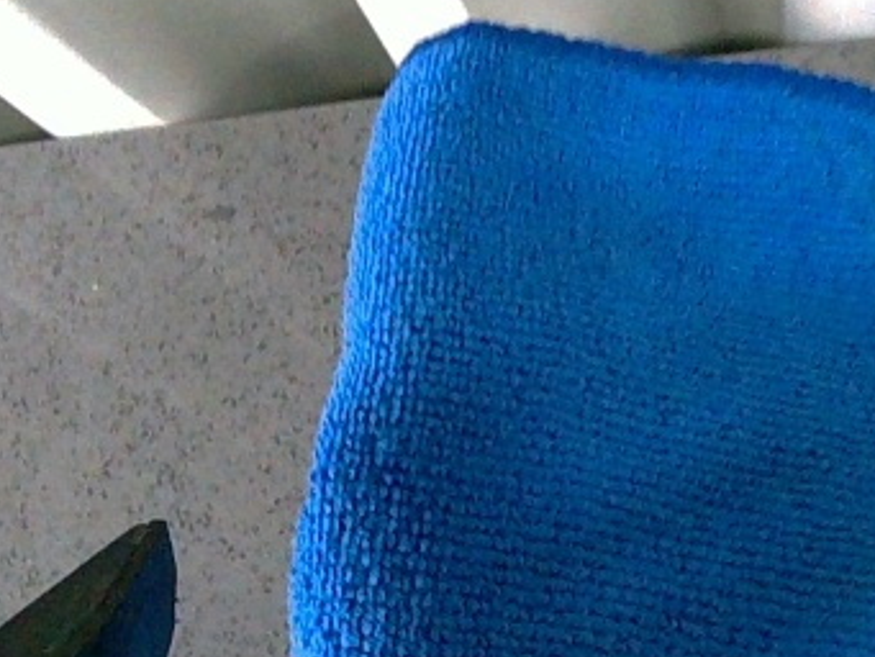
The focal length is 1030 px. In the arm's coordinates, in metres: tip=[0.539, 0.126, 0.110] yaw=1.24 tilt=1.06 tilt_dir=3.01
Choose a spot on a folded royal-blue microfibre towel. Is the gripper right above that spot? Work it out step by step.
Folded royal-blue microfibre towel: at (637, 363)
Spot straight below the gripper: (639, 652)
Offset right in the image ≈ 0.002 m
Offset up in the image ≈ 0.043 m
Image right, in the arm's axes = (cos(yaw), sin(yaw)) = (cos(1.24), sin(1.24)) = (0.325, 0.946)
Image up, in the arm's axes = (-sin(yaw), cos(yaw)) = (-0.946, 0.325)
Move = offset right * image right + offset up * image up = 0.002 * (0.325, 0.946) + 0.043 * (-0.946, 0.325) = (-0.040, 0.016) m
New position = tip + move = (0.539, 0.126) + (-0.040, 0.016) = (0.499, 0.142) m
Length of the move = sqrt((-0.040)^2 + 0.016^2) = 0.043 m
Lined up (within 0.02 m)? 0.043 >= 0.02, so no
